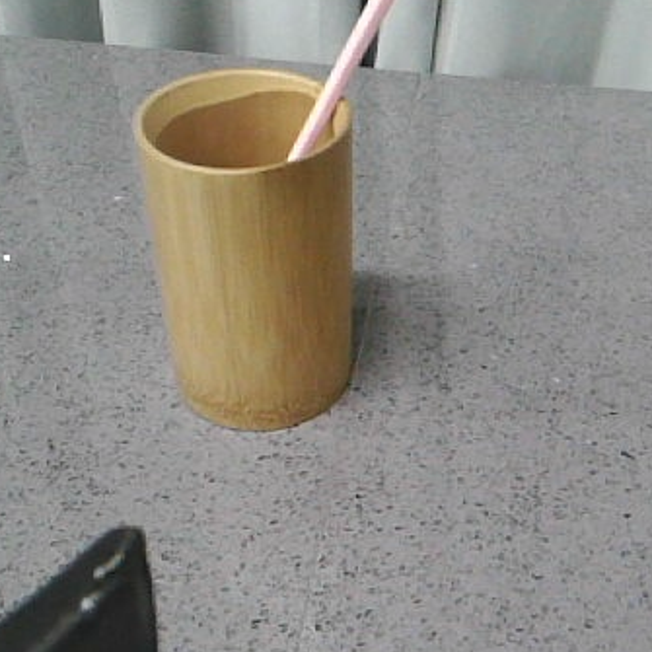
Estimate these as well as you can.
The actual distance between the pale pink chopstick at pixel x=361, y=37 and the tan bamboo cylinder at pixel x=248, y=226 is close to 8.5 centimeters.
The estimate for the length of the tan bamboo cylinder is 14.7 centimeters.
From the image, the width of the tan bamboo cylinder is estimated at 7.5 centimeters.
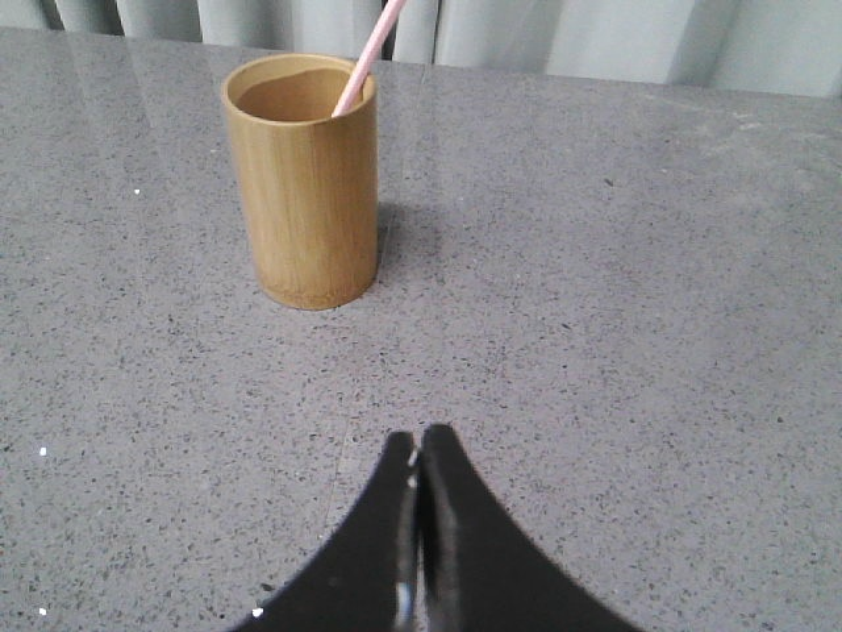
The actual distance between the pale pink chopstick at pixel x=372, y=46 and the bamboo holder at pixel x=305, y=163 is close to 7.6 centimeters.
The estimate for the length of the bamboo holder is 14.6 centimeters.
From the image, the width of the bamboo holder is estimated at 7.5 centimeters.
